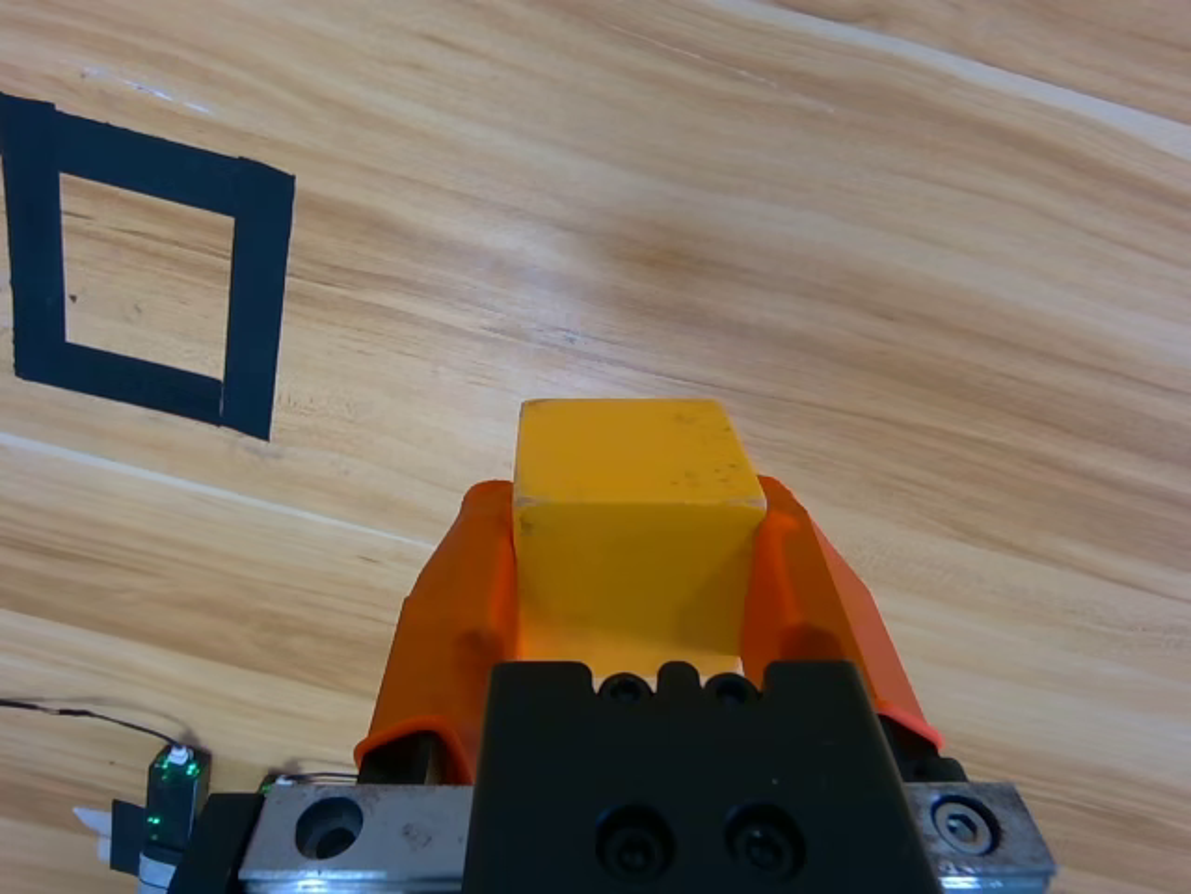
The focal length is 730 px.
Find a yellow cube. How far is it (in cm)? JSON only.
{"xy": [639, 498], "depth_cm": 12.1}
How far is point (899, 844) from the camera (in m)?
0.06
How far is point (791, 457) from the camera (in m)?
0.28
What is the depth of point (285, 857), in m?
0.07
